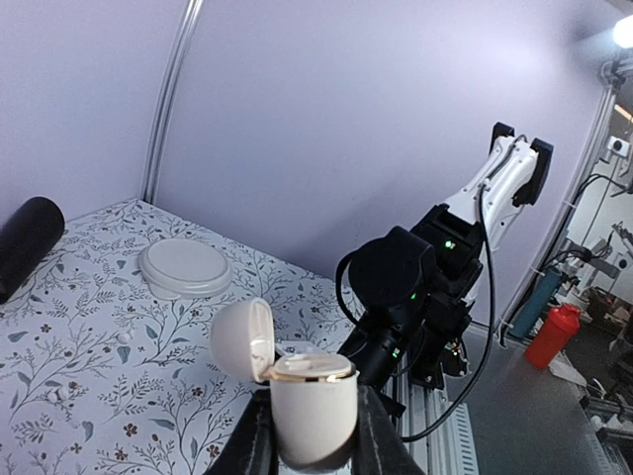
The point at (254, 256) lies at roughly 30.1 in from the camera.
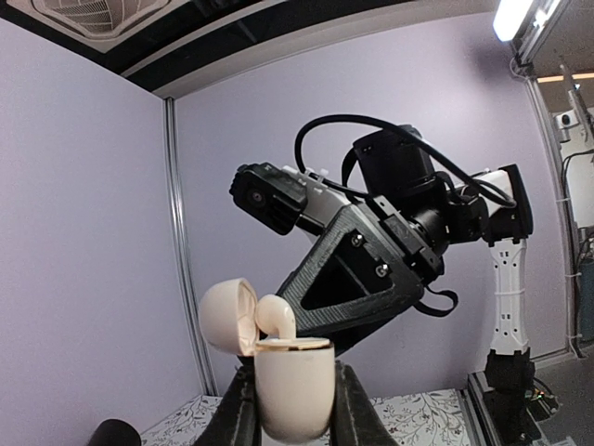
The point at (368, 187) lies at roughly 10.5 in from the camera.
